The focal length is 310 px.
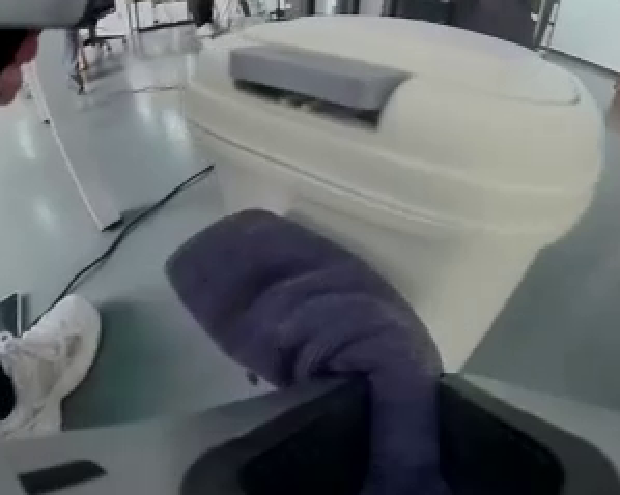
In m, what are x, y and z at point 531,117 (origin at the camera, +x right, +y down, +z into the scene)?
(0.065, -0.040, 0.073)

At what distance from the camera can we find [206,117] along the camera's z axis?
0.434 ft

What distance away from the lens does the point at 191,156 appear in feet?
3.036

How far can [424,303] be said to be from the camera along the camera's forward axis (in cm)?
11.8

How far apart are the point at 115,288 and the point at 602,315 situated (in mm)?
923

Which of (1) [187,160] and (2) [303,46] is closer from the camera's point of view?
(2) [303,46]

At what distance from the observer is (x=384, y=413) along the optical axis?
96 mm

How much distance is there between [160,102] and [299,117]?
154.3 centimetres

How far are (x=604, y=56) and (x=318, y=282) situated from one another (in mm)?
5980

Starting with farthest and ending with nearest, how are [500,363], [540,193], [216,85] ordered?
[500,363], [216,85], [540,193]

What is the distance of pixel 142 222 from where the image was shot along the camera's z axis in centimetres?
70.3

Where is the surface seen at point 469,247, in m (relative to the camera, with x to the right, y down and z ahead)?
(0.058, 0.001, 0.105)

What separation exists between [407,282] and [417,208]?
36 mm

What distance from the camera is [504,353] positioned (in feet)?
1.390

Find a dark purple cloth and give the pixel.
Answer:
(305, 313)

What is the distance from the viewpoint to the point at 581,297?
474 millimetres

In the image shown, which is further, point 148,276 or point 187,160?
point 187,160

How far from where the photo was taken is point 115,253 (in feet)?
2.073
